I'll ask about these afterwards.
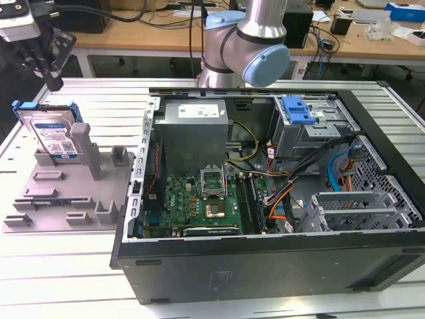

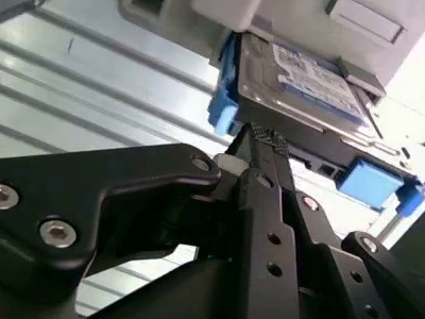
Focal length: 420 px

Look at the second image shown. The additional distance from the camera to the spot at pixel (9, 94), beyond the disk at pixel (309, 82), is 12.4 centimeters.
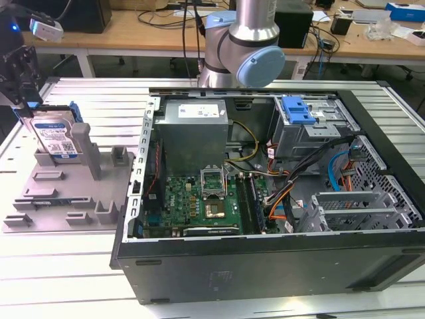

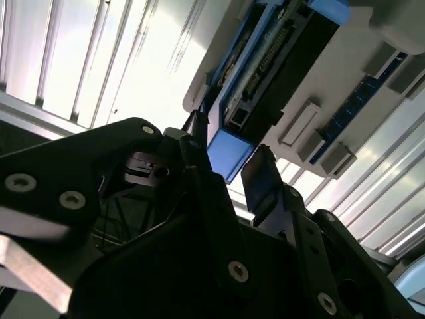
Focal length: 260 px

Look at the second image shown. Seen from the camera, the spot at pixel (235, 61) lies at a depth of 24.4 centimeters.
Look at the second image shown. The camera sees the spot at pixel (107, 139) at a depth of 39.4 centimeters.
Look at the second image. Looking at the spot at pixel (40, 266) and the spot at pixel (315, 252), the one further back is the spot at pixel (315, 252).
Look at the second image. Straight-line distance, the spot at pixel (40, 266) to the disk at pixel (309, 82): 21.8 centimeters.
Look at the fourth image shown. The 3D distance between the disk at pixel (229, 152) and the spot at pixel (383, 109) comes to 23.9 centimeters.
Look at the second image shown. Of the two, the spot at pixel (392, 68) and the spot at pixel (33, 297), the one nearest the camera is the spot at pixel (33, 297).
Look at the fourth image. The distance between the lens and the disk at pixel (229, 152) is 14.2 centimeters.
